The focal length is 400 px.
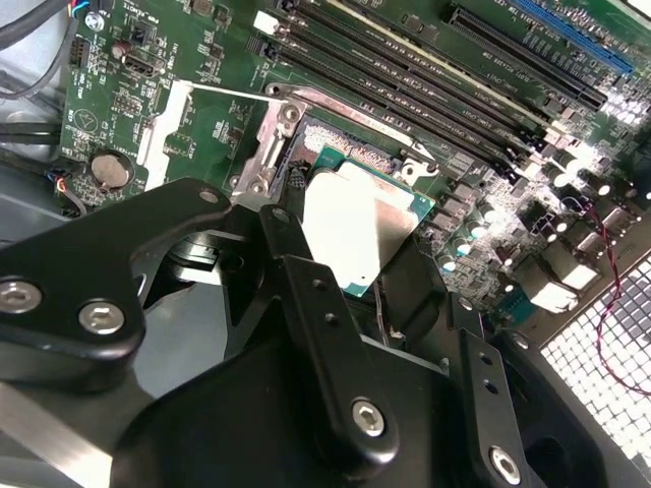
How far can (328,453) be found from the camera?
0.203 ft

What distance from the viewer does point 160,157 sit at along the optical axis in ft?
0.56

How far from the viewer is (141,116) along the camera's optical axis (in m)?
0.21

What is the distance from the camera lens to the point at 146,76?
0.19 m

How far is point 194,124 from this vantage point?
21.2cm

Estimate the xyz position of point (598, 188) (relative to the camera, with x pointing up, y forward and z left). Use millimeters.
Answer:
(29, 219, -151)

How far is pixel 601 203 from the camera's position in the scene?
0.748 feet

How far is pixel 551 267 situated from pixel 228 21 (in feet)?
0.74

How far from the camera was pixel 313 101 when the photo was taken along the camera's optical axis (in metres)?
0.20

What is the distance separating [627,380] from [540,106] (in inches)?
5.70

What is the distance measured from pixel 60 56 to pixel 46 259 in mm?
185

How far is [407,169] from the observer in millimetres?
220

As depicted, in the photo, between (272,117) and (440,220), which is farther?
(440,220)

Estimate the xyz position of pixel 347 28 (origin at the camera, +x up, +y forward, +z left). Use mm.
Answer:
(96, 182, -11)

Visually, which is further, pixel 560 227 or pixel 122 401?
pixel 560 227

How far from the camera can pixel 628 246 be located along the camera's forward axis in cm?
22.3

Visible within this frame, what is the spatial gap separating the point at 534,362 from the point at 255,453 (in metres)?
0.08

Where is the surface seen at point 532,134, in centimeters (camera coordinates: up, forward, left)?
(5.5, 20.9, -10.9)

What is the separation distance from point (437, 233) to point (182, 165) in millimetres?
153

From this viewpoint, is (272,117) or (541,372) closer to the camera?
(541,372)

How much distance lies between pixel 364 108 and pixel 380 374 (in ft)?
0.51

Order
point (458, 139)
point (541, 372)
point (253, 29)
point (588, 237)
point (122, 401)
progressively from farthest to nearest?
point (588, 237) > point (458, 139) > point (253, 29) > point (541, 372) > point (122, 401)

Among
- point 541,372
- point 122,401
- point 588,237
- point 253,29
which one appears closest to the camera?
point 122,401
